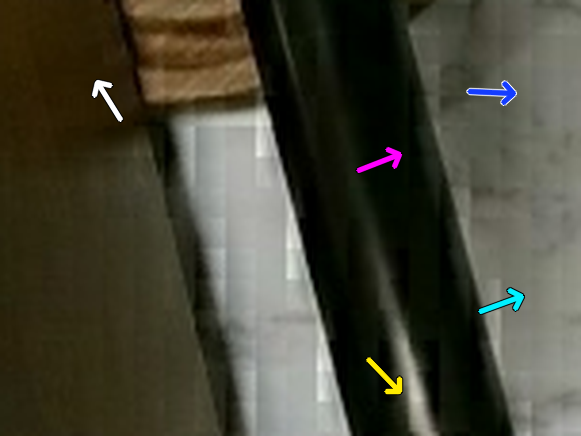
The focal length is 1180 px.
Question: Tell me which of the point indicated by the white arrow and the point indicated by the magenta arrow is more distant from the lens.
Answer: The point indicated by the white arrow is the farther one.

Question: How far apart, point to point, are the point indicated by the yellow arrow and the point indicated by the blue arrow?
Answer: Just about 9.6 cm.

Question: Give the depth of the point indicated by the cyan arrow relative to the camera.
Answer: It's 23.2 cm away.

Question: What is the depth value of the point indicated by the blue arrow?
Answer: About 23.3 cm from the camera.

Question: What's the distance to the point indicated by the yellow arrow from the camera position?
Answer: About 15.6 cm from the camera.

